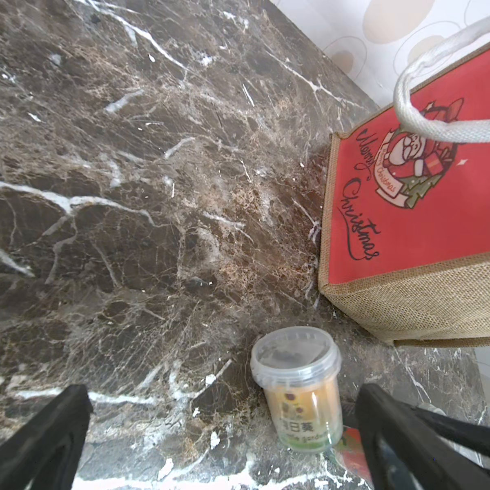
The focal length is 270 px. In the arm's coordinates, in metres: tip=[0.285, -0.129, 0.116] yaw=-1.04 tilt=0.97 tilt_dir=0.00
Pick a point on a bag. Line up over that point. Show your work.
Bag: at (468, 247)
Where the gripper would land: (123, 372)
Gap right in the image ≈ 0.226 m
Gap up in the image ≈ 0.085 m
Image right, in the arm's axes = (cos(yaw), sin(yaw)) = (cos(-1.04), sin(-1.04)) = (0.506, -0.862)
Image up, in the arm's axes = (-sin(yaw), cos(yaw)) = (0.862, 0.506)
Move = gap right * image right + gap up * image up = 0.226 * (0.506, -0.862) + 0.085 * (0.862, 0.506) = (0.188, -0.152) m
New position = tip + move = (0.285, -0.129) + (0.188, -0.152) = (0.473, -0.281) m
Distance to move = sqrt(0.188^2 + (-0.152)^2) = 0.242 m
Already lined up (within 0.02 m)? 0.242 >= 0.02, so no
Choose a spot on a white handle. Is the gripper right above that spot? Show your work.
White handle: at (476, 130)
Where the gripper would land: (123, 372)
Gap right in the image ≈ 0.196 m
Gap up in the image ≈ 0.161 m
Image right, in the arm's axes = (cos(yaw), sin(yaw)) = (cos(-1.04), sin(-1.04)) = (0.506, -0.862)
Image up, in the arm's axes = (-sin(yaw), cos(yaw)) = (0.862, 0.506)
Move = gap right * image right + gap up * image up = 0.196 * (0.506, -0.862) + 0.161 * (0.862, 0.506) = (0.238, -0.087) m
New position = tip + move = (0.285, -0.129) + (0.238, -0.087) = (0.523, -0.216) m
Distance to move = sqrt(0.238^2 + (-0.087)^2) = 0.253 m
Lined up (within 0.02 m)? 0.253 >= 0.02, so no
